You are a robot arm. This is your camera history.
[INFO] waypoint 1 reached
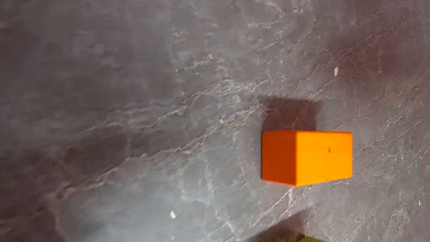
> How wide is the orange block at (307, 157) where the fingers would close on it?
1.2 inches
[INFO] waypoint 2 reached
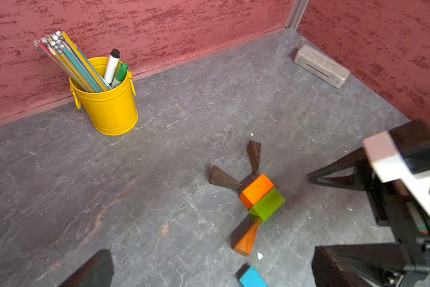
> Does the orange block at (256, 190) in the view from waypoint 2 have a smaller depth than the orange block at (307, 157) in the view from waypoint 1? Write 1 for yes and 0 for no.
0
